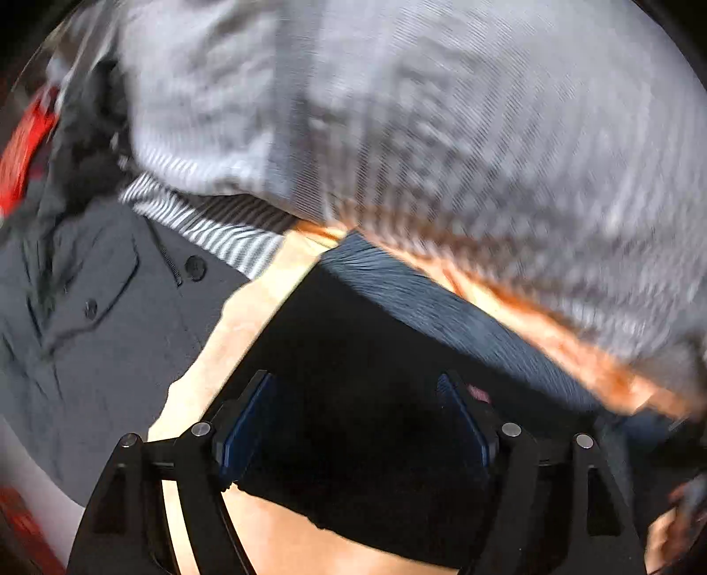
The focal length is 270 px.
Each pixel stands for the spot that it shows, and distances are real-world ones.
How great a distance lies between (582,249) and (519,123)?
10.3cm

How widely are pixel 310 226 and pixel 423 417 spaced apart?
0.632 ft

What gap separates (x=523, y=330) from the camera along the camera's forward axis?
209mm

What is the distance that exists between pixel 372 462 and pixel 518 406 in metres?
0.128

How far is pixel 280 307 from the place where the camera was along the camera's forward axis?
0.676 ft

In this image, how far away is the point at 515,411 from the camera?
18.1 centimetres

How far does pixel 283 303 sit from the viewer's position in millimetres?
207

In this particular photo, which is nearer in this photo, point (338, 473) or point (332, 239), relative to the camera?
point (338, 473)

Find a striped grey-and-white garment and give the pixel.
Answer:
[442,110]

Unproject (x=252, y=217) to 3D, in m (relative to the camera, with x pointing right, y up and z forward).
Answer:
(-0.107, 0.084, 0.265)

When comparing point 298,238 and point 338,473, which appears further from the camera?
point 298,238

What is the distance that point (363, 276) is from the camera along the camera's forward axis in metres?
0.215

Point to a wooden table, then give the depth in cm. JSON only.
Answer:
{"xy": [248, 319], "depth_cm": 21.0}

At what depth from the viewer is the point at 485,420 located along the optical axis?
7.7 cm

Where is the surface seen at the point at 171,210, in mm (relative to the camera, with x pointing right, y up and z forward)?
(-216, 103, 258)

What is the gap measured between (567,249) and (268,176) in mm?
246

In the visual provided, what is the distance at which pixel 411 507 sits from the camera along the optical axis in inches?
5.81

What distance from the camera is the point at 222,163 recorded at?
0.203 meters
